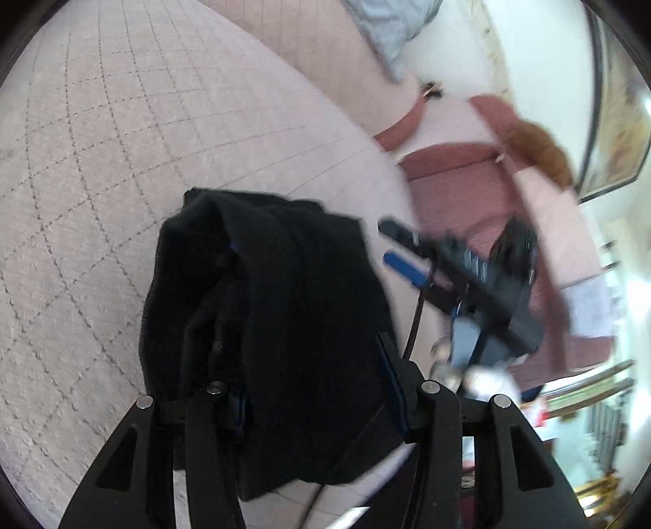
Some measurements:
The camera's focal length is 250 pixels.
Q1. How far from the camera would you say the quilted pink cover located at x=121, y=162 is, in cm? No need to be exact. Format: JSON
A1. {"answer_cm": 11}

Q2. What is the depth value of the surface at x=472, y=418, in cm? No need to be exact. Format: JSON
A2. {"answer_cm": 6}

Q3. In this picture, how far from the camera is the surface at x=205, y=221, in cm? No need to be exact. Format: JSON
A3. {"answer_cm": 13}

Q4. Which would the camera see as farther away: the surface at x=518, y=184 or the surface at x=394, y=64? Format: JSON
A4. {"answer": "surface at x=518, y=184"}

